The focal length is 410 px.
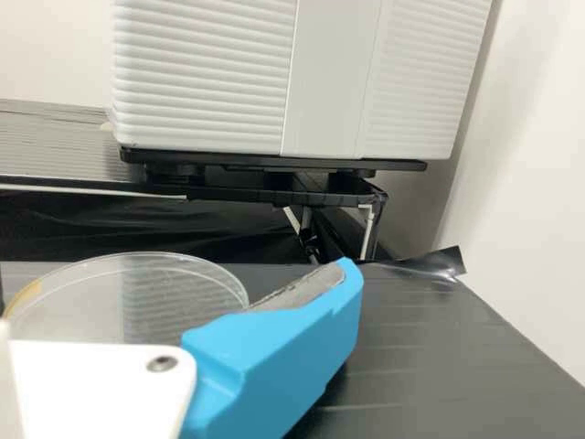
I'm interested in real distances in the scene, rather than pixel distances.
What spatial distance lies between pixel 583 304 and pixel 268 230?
49.9cm

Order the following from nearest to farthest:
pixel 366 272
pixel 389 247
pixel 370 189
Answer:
pixel 366 272 → pixel 370 189 → pixel 389 247

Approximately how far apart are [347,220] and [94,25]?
701 millimetres

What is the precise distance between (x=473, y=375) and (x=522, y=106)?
0.296m

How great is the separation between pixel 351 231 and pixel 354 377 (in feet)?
1.188

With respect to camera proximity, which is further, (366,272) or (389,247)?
(389,247)

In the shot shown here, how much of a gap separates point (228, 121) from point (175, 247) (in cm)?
37.3

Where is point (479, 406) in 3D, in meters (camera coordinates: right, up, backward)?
(0.066, -0.066, -0.145)

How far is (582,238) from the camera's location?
12.56 inches

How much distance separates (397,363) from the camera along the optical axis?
162 mm

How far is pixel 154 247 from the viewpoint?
0.654 meters

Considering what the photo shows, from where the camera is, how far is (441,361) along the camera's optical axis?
167 mm

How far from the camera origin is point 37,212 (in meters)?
0.690

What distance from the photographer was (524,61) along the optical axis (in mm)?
366

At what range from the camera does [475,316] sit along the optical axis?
20.4 centimetres

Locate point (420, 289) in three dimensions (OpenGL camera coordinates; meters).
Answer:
(0.070, -0.038, -0.224)

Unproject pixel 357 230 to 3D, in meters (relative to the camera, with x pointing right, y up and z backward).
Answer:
(0.080, -0.015, -0.499)

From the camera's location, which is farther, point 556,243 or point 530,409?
point 556,243

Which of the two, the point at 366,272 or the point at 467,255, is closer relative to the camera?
the point at 366,272

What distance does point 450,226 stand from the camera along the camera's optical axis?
0.462m

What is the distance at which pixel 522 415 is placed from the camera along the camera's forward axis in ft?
0.471

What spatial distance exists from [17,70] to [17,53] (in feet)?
0.113

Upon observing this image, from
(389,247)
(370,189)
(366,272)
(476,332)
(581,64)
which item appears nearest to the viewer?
(476,332)
